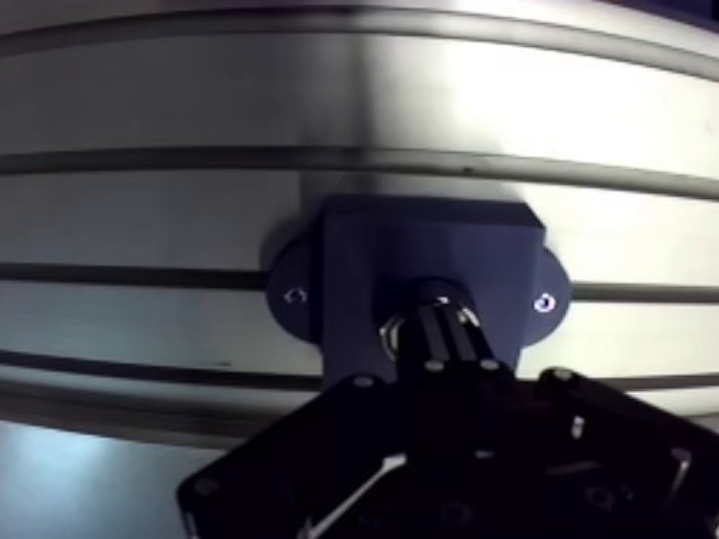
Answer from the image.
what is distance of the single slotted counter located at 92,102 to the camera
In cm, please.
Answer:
18.0 cm
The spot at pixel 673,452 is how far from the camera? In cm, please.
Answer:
10.1 cm
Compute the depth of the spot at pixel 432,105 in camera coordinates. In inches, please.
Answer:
7.2 in
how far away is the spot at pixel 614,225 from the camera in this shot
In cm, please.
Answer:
20.3 cm
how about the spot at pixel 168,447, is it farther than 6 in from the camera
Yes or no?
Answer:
Yes
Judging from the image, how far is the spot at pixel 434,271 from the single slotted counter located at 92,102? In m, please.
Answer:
0.139 m
